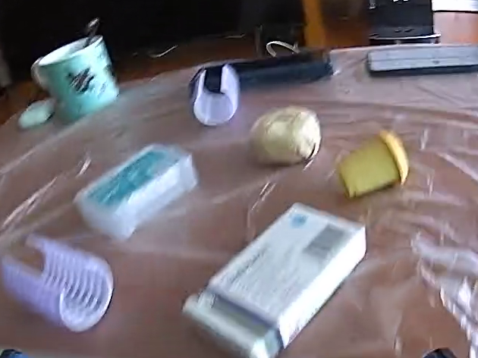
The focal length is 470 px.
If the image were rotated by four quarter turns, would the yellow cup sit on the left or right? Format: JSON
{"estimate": "right"}

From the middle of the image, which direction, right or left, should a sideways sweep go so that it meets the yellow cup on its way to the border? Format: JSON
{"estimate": "right"}

